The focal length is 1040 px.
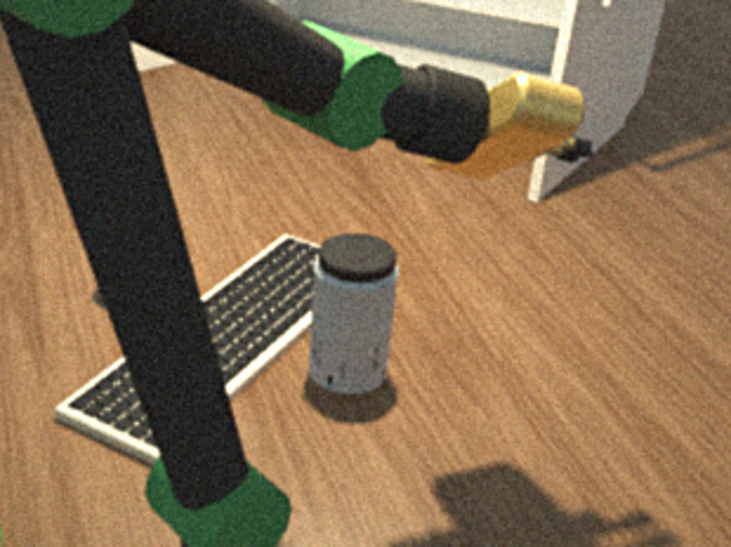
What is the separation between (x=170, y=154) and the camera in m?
1.545

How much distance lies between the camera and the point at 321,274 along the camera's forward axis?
40.33 inches

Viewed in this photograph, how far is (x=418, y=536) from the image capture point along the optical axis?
3.006ft

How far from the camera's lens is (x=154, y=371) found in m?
0.625

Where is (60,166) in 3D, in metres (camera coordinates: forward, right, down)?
(0.534, -0.160, -0.056)

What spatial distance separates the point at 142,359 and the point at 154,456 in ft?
1.187

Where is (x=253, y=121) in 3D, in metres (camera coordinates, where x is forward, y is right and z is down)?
(1.668, -0.181, -0.243)

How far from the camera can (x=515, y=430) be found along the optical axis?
1.055 metres

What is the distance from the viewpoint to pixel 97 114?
1.669 feet

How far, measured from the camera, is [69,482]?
93.4 centimetres

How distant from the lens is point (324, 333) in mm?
1047

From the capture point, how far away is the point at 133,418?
0.994 metres

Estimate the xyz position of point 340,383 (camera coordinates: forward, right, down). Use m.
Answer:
(1.067, -0.026, 0.113)
